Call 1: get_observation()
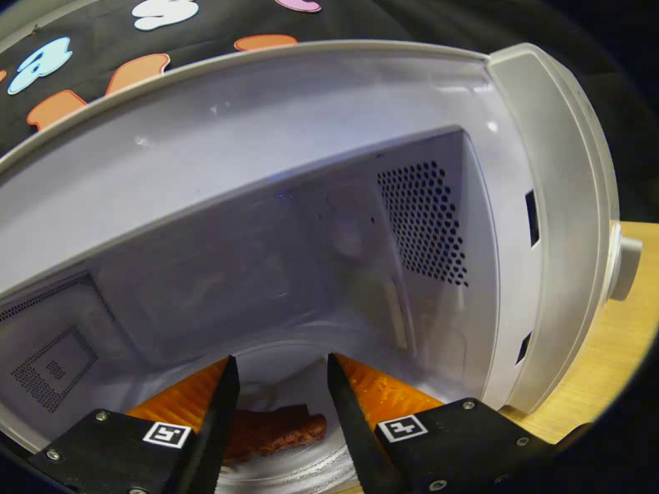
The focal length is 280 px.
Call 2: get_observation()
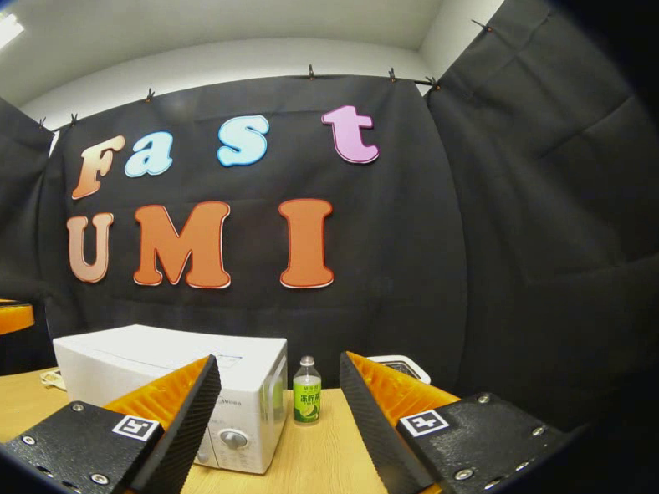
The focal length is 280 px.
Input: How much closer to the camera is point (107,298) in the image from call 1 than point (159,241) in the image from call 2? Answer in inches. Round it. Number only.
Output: 21
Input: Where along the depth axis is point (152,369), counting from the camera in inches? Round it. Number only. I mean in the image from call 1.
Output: 9
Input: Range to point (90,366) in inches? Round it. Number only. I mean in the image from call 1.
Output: 6
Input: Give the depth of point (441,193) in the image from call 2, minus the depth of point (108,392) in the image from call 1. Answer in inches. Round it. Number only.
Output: 26
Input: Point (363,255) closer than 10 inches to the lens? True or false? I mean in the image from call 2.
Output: false
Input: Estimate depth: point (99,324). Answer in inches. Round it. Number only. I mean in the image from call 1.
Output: 8
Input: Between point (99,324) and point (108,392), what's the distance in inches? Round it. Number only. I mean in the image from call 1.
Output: 4
